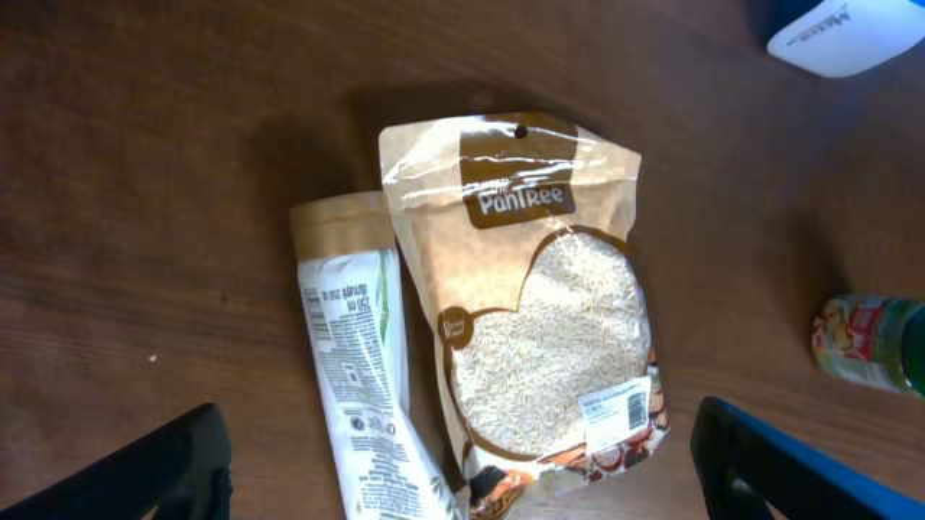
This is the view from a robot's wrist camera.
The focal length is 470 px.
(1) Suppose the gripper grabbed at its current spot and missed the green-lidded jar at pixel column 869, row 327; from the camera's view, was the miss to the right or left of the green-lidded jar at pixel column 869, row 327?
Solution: left
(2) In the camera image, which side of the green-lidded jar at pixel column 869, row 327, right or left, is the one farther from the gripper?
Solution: right
